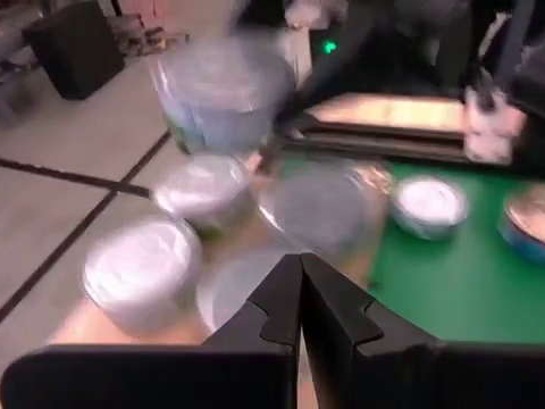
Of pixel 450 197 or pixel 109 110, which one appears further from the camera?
pixel 109 110

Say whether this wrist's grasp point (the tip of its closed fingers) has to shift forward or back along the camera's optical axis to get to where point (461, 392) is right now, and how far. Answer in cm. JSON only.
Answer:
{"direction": "back", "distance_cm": 7.4}

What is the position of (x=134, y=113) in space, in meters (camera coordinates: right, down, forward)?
(-0.995, -0.659, 2.640)

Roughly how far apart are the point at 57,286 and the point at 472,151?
1701mm

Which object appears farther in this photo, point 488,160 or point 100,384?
point 488,160

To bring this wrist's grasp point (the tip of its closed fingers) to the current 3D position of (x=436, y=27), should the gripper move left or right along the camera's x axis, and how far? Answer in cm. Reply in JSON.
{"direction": "right", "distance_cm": 7.2}

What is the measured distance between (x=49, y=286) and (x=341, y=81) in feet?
5.90

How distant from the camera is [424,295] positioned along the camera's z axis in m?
0.39

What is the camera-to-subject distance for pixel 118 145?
7.748 feet

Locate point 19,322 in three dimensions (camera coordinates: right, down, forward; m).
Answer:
(-1.049, 0.488, 1.499)

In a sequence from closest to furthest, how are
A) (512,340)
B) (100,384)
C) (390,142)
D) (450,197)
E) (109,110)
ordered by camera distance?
(100,384) → (512,340) → (450,197) → (390,142) → (109,110)

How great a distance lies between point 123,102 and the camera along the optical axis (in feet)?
9.15

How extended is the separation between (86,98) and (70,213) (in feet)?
4.66

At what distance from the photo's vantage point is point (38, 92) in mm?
3193

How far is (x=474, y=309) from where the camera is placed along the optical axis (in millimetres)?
374

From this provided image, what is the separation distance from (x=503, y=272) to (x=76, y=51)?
3238mm

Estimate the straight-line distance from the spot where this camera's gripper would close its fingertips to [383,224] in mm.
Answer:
383

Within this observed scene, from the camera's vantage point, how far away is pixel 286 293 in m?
0.08

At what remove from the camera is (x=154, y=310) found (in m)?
0.25

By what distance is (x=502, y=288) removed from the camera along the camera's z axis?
15.13 inches

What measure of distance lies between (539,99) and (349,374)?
47.8cm

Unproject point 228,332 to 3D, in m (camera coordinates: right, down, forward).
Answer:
(-0.007, 0.021, 0.062)

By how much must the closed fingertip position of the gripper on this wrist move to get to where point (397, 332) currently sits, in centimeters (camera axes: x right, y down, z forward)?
(1.2, 0.1, -4.9)

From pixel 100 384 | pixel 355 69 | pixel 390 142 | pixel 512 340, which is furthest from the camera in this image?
pixel 390 142

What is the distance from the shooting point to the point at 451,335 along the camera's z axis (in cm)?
35.9

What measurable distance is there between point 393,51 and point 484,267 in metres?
0.31

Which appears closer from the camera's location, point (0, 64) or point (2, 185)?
point (2, 185)
